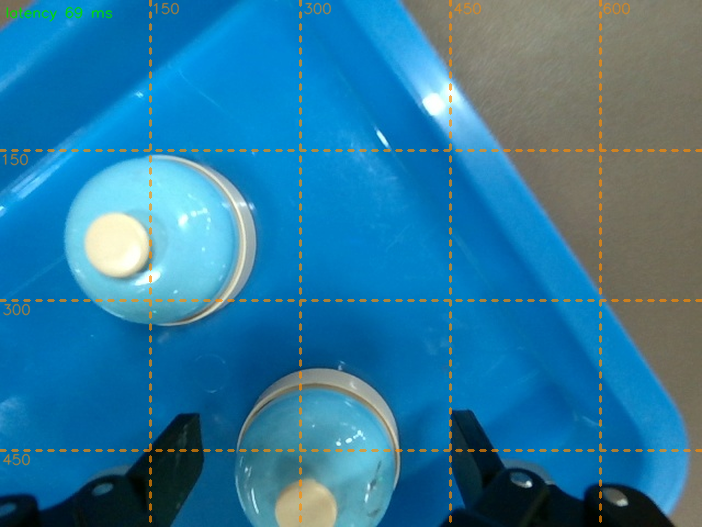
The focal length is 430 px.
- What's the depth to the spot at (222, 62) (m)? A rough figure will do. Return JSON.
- {"answer_m": 0.16}
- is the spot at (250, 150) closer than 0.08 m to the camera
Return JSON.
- {"answer": false}
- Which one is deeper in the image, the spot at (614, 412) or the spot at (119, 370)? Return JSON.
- {"answer": "spot at (119, 370)"}
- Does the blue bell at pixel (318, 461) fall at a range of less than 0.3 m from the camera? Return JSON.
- {"answer": true}
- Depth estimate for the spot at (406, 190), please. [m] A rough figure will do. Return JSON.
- {"answer_m": 0.17}
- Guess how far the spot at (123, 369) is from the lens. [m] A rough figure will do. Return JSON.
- {"answer_m": 0.18}
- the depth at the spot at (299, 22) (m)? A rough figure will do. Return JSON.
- {"answer_m": 0.16}
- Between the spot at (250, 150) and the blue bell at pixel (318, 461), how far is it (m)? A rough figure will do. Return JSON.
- {"answer_m": 0.12}
